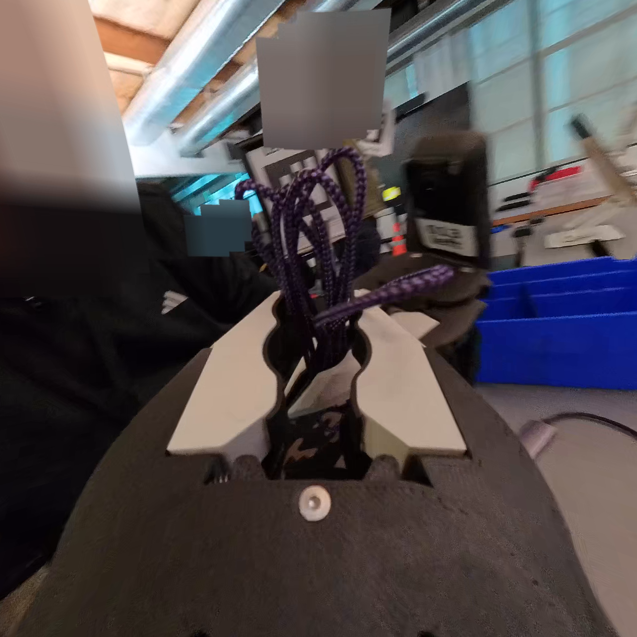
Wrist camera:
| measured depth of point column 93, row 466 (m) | 0.27 |
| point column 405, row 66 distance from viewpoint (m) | 4.00 |
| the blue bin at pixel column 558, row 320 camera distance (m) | 0.29 |
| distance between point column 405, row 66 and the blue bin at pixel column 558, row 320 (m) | 5.39 |
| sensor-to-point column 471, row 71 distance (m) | 3.75 |
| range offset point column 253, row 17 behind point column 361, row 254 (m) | 1.06 |
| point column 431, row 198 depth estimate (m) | 0.17 |
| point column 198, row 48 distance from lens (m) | 2.61 |
